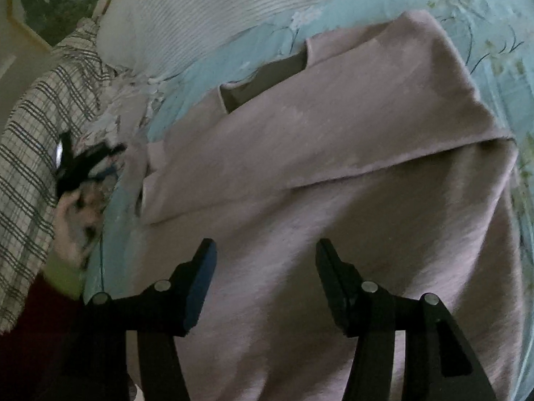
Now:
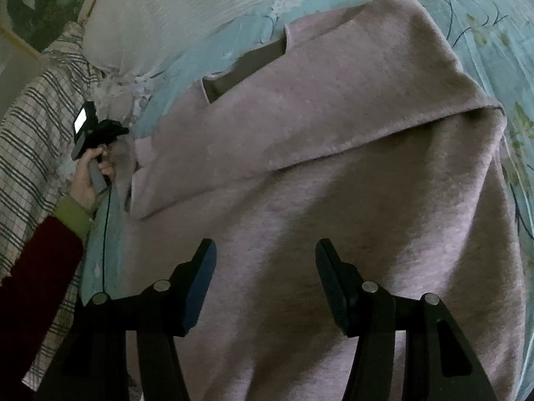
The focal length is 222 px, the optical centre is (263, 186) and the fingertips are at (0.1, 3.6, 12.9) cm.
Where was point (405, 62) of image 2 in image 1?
[424, 87]
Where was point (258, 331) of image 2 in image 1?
[271, 344]
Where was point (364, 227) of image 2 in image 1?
[381, 250]
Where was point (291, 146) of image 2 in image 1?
[312, 165]
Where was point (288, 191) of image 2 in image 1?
[308, 209]
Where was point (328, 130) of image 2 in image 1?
[349, 152]
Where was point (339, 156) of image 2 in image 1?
[359, 178]
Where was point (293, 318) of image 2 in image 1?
[306, 331]
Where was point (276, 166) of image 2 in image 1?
[296, 184]
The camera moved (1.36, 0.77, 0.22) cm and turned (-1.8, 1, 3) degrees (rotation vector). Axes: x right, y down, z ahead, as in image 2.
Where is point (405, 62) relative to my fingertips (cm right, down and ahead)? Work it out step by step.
Match in image 1: (424, 87)
Lens distortion: too large to triangulate
Depth ≈ 14.2 cm
Right of the camera ≈ 12.5 cm
Down from the camera ≈ -10.9 cm
From the fingertips = (right, down, depth) - fingertips = (12.5, -10.9, 14.2) - (0.1, 3.6, 12.9) = (12.4, -14.5, 1.3) cm
Between the fingers? no
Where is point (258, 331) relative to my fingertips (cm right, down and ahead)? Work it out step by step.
Match in image 1: (271, 344)
Lens distortion: too large to triangulate
Depth ≈ 13.4 cm
Right of the camera ≈ -0.4 cm
Down from the camera ≈ 10.4 cm
From the fingertips = (right, down, depth) - fingertips = (-0.4, 10.4, 13.4) - (0.1, 3.6, 12.9) = (-0.5, 6.8, 0.5) cm
Between the fingers? no
